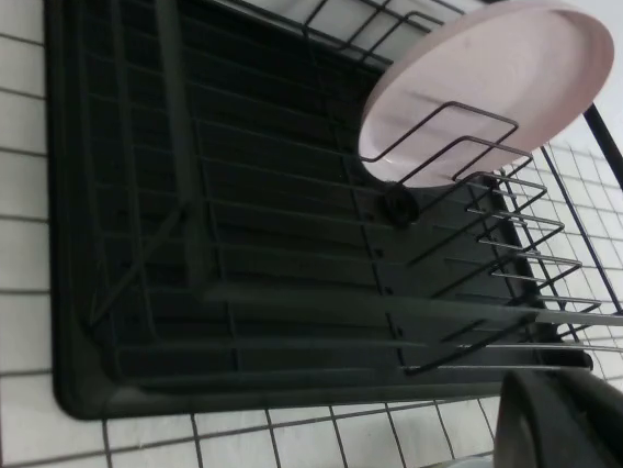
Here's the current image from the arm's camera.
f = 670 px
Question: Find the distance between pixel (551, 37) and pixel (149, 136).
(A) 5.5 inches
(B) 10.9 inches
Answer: B

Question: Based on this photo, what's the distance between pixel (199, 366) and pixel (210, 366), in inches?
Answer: 0.3 inches

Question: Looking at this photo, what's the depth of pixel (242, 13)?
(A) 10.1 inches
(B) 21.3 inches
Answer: B

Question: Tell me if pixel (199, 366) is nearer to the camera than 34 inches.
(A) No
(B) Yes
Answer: B

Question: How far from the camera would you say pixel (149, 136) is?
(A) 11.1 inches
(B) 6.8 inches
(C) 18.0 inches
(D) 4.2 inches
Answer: C

